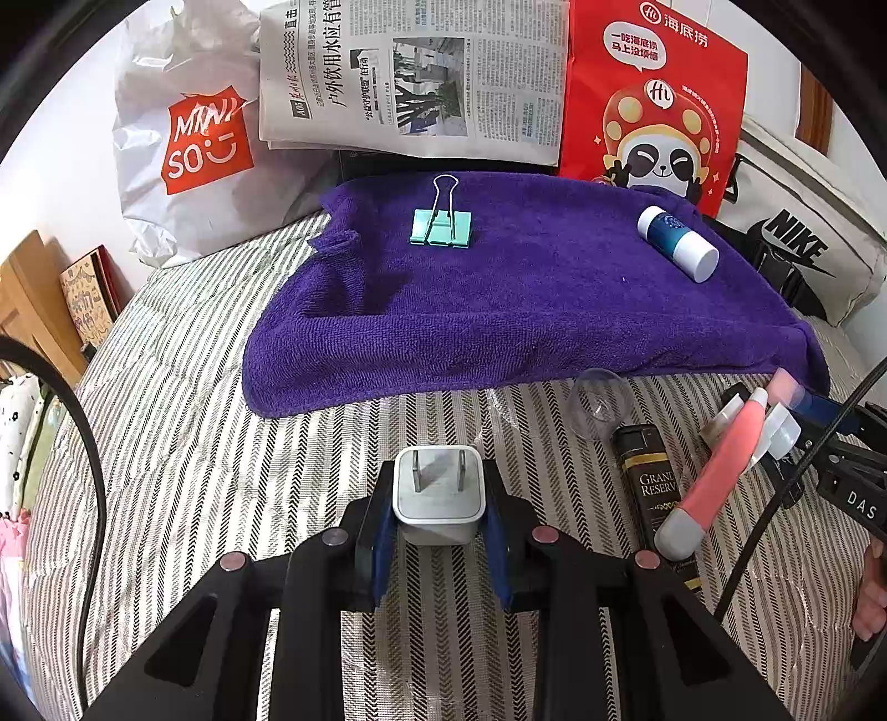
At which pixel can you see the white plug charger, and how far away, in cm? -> [438, 499], 9.3 centimeters
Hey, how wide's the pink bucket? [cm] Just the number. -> No pink bucket in this image.
